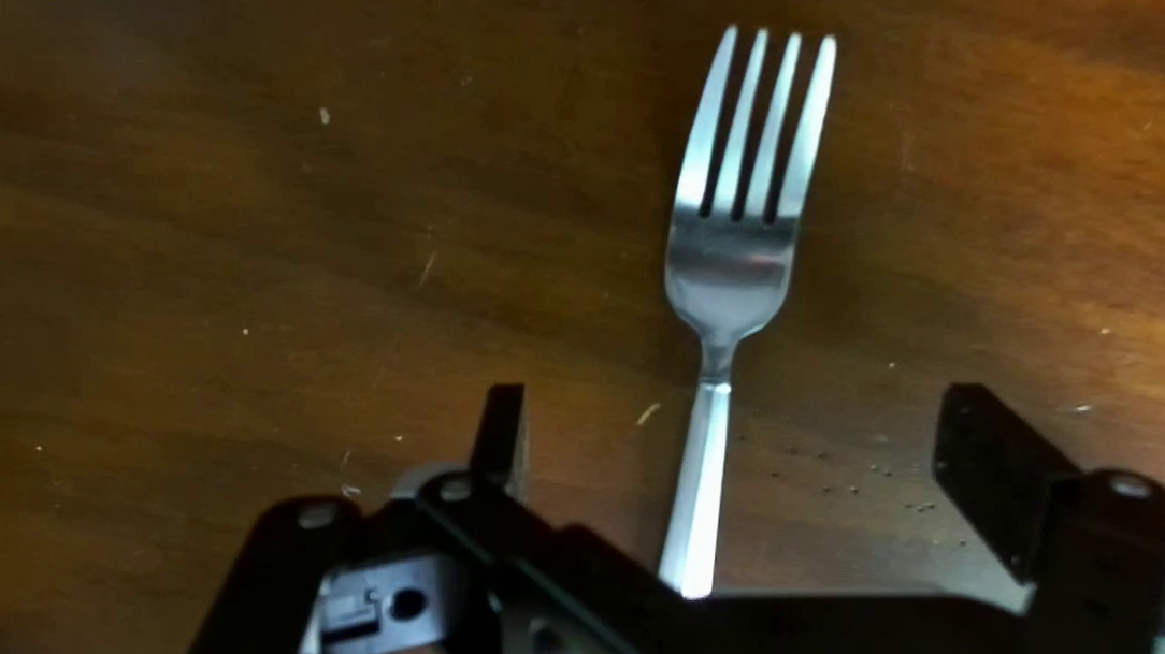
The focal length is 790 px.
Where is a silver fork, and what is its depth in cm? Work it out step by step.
Position in the image: (727, 251)
Opposite edges: (669, 297), (770, 319)
Apparent size = sqrt((770 - 669)^2 + (319 - 297)^2) = 103 px
Actual size: about 2.3 cm
Distance from the camera = focal length * actual size / apparent size = 790 * 2.3 / 103 = 17.6 cm
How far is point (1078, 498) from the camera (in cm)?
11.8
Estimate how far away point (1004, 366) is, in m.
0.178
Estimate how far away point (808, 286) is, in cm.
17.6
